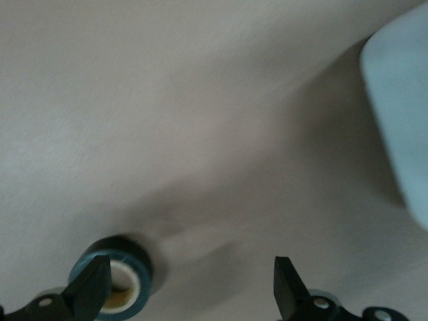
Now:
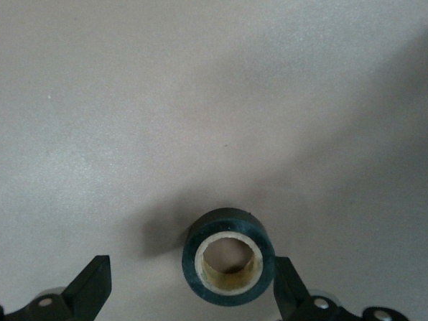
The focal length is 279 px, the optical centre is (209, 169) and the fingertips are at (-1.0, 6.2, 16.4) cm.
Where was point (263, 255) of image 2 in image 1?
[141, 286]
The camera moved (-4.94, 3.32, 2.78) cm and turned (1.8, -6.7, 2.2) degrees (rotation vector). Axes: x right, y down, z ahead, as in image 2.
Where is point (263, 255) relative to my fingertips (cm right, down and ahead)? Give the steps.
Match in image 1: (141, 286)
Lens distortion: small
With the camera's turn undone = (141, 286) rotated by (-1.8, 6.7, -2.2) degrees = (179, 296)
Parallax in x = 179 - 263 = -84 px
Pixels from centre = 179 - 209 = -30 px
Depth = (focal length · move right - pixels from centre · move ahead) / parallax = (279 · (-4.94) - (-30) · 2.78) / (-84) = (-1378.26 - (-83.4)) / (-84) = -1294.86 / (-84) = 15.4 cm
Right of the camera = (x - centre x) · depth / focal length = (263 - 209) · 15.4 / 279 = 3.0 cm
Down from the camera = (y - centre y) · depth / focal length = (255 - 169) · 15.4 / 279 = 4.7 cm
Offset = (right, down, depth) - fingertips = (3.0, 4.7, 15.4) - (-1.0, 6.2, 16.4) = (4.0, -1.5, -1.0) cm
Between the fingers? maybe
